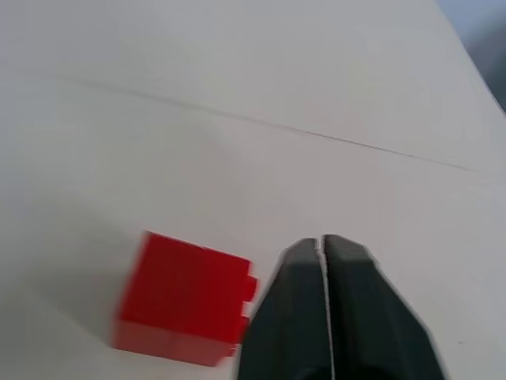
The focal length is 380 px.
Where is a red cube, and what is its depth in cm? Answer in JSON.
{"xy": [185, 300], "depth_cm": 12.3}
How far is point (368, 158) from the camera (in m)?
0.277
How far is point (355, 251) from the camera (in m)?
0.081
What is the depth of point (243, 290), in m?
0.132
